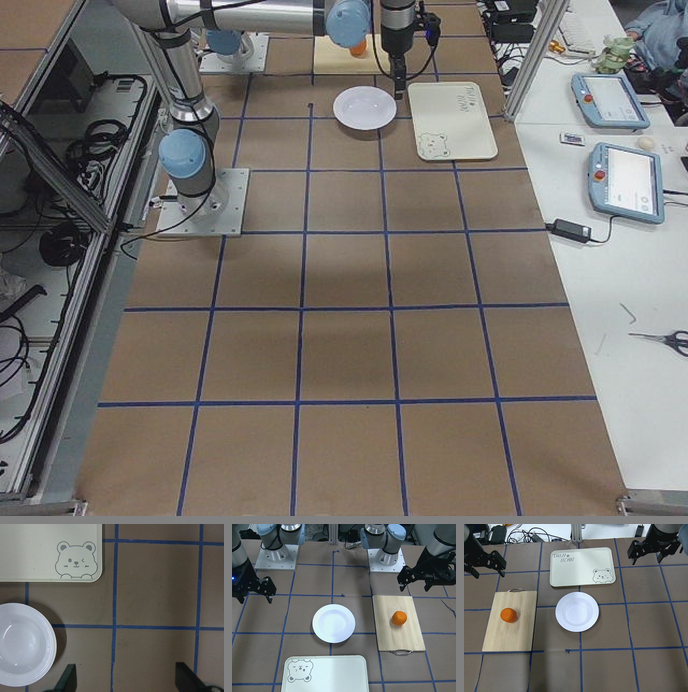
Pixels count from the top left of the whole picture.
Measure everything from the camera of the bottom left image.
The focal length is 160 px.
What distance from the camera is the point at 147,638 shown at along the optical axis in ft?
1.50

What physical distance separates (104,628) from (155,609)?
153mm

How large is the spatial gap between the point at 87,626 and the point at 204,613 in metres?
0.33

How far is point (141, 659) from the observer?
458 mm

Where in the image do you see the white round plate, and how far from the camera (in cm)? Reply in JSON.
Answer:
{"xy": [25, 644], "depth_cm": 44.3}

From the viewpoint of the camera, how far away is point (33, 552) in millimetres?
438

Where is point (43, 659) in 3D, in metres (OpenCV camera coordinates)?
(-0.190, 0.141, 0.432)

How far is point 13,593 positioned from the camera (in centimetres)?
44.4

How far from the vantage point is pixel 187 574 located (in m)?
0.45

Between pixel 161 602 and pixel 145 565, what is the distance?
0.366 feet

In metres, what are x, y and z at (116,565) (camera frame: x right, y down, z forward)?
(0.008, -0.114, 0.445)

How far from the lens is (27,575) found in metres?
0.44

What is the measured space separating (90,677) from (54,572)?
310 mm

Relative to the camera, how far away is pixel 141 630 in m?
0.45

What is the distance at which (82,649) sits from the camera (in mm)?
454
